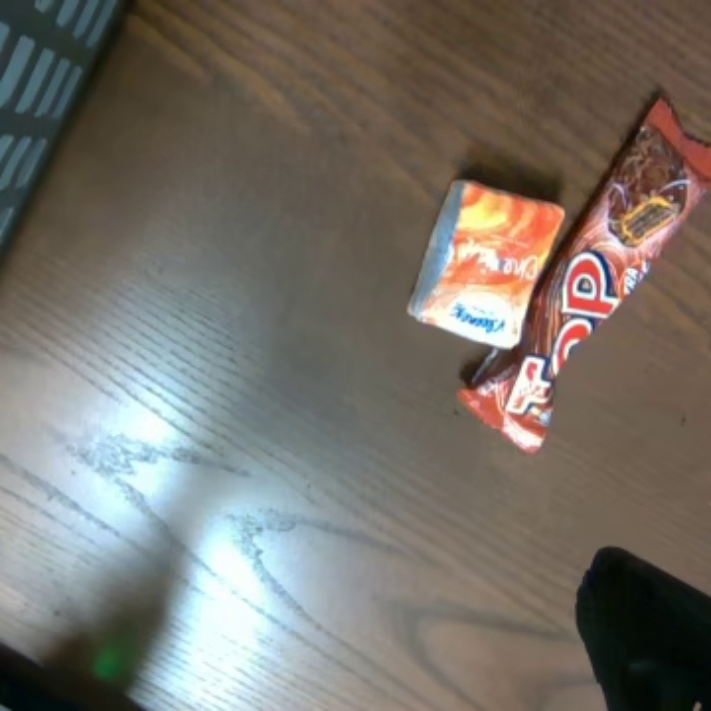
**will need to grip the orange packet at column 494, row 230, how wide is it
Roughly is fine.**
5 cm

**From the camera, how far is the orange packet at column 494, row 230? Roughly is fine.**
31 cm

